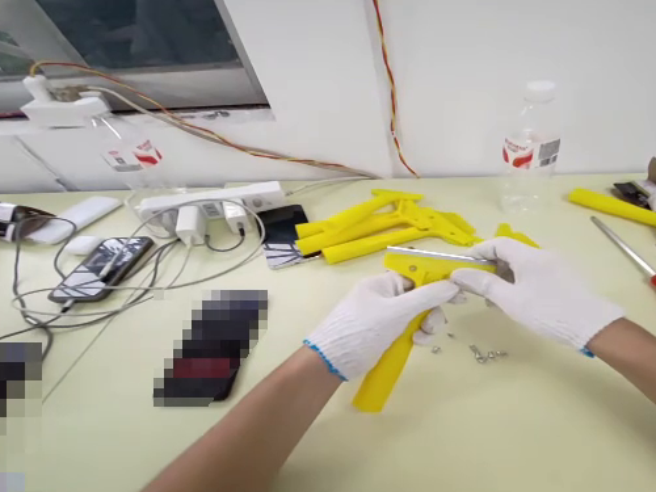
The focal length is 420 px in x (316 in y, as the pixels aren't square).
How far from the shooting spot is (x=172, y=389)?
0.442 meters

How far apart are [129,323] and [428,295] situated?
0.384 meters

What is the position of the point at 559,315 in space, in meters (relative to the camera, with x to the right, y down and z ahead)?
(0.170, 0.068, 0.280)

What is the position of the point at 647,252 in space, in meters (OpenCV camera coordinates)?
(0.395, 0.011, 0.453)

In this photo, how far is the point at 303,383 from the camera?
12.69 inches

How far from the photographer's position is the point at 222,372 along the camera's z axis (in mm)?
453

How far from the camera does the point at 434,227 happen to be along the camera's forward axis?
21.91 inches

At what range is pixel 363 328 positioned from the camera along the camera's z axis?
1.029 ft

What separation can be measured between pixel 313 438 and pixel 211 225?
43.2 cm

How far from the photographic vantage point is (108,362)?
495 millimetres

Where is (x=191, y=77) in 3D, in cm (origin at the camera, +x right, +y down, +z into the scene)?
(-22.4, -38.1, 77.7)

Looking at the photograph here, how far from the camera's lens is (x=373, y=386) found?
0.356 m

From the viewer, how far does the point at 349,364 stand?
325 mm

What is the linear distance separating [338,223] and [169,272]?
241 millimetres

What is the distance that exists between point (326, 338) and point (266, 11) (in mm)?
524

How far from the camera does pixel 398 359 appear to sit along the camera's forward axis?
35.0 cm

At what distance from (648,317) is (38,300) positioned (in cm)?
73.0

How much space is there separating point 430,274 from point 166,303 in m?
0.357
